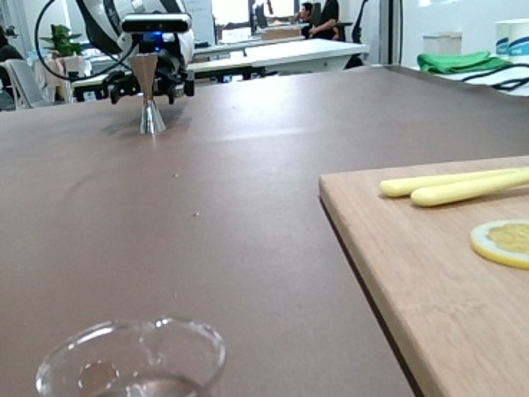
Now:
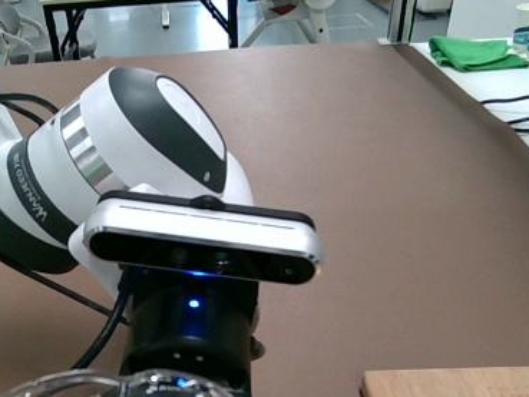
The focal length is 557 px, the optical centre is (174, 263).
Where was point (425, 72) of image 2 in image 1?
[411, 75]
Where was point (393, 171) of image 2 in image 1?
[372, 113]
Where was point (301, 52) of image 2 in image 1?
[300, 78]
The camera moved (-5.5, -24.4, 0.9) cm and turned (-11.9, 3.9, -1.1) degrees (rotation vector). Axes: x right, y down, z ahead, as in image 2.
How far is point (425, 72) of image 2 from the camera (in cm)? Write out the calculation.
In image 1: (411, 75)
Lens distortion: small
Without the rotation = (411, 75) rotated by (11.9, -3.9, 1.1) degrees = (393, -53)
Parallax in y = -53 - 72 = -125 px
Pixels from centre = -53 - 263 = -316 px
Depth = (focal length * move down - pixels from centre * move ahead) / parallax = (557 * (-24.4) - (-316) * 0.9) / (-125) = (-13590.8 - (-284.4)) / (-125) = -13306.4 / (-125) = 106.5 cm
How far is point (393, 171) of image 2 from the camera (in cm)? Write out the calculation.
In image 1: (372, 113)
Lens distortion: small
Without the rotation = (372, 113) rotated by (11.9, -3.9, 1.1) degrees = (348, -11)
Parallax in y = -11 - 171 = -182 px
Pixels from centre = -11 - 263 = -274 px
Depth = (focal length * move down - pixels from centre * move ahead) / parallax = (557 * (-24.4) - (-274) * 0.9) / (-182) = (-13590.8 - (-246.6)) / (-182) = -13344.2 / (-182) = 73.3 cm
